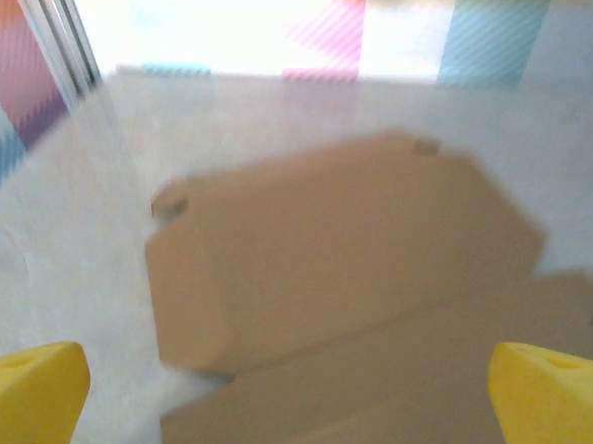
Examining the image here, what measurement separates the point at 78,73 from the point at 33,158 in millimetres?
166

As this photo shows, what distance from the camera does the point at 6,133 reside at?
1.303 feet

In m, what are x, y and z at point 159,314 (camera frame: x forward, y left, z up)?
(0.242, 0.083, -0.057)

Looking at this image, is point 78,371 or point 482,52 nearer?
point 78,371

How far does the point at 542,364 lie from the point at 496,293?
18.9cm

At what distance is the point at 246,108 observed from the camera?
415mm

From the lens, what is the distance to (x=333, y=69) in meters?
0.456

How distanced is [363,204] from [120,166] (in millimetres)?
213

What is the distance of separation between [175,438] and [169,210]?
16.7 cm

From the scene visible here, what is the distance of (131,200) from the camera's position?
0.315m

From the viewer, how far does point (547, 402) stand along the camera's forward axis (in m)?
0.076

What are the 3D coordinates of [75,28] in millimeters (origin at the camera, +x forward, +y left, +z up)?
(444, 255, 223)

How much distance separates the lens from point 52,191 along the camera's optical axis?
324 mm

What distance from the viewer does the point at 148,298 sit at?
0.818 feet

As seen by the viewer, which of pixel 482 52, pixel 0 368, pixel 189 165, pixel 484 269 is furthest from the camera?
pixel 482 52

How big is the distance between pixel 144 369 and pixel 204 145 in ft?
0.705

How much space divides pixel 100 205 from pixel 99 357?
0.442ft

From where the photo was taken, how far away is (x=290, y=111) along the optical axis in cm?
41.1

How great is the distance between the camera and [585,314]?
241 millimetres

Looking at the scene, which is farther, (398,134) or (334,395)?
(398,134)

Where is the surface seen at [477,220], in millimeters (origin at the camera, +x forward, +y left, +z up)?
(297, -134, 1)

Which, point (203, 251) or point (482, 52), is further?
point (482, 52)

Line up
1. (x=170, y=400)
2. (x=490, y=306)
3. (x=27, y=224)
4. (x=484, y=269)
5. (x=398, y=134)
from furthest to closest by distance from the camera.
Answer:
(x=398, y=134), (x=27, y=224), (x=484, y=269), (x=490, y=306), (x=170, y=400)
